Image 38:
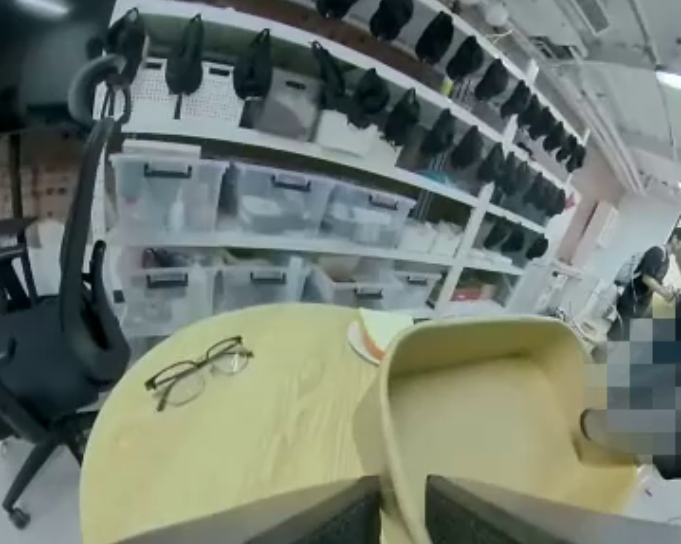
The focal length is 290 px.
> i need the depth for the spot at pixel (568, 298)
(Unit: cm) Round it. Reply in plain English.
The camera depth at the spot at pixel (568, 298) is 312 cm.
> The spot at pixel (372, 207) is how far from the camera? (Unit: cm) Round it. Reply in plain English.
From the viewpoint of this photo, the spot at pixel (372, 207) is 147 cm away.
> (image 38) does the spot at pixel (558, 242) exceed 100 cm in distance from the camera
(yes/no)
yes
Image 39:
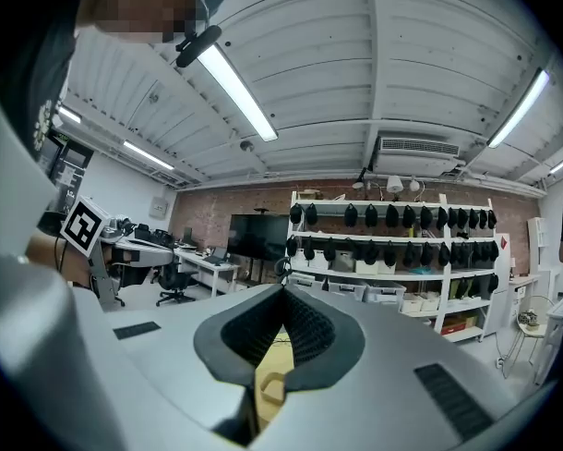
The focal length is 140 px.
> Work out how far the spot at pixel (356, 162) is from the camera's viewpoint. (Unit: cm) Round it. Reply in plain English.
Measured from the camera, the spot at pixel (356, 162) is 228 cm away.
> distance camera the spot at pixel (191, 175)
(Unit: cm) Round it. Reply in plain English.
The camera is separated from the spot at pixel (191, 175) by 340 cm.
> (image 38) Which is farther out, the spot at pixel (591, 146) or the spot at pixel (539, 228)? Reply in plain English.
Between the spot at pixel (591, 146) and the spot at pixel (539, 228), the more distant from the lens is the spot at pixel (591, 146).
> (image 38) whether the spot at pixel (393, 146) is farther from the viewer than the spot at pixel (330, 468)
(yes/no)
yes
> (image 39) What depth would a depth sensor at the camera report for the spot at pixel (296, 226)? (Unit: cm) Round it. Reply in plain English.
The depth of the spot at pixel (296, 226) is 220 cm.
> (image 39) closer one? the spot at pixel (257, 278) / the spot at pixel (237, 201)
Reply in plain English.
From the camera's viewpoint, the closer of the spot at pixel (257, 278) and the spot at pixel (237, 201) is the spot at pixel (257, 278).
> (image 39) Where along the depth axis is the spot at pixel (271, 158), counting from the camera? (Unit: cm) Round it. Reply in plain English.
The camera's distance to the spot at pixel (271, 158) comes out to 263 cm.
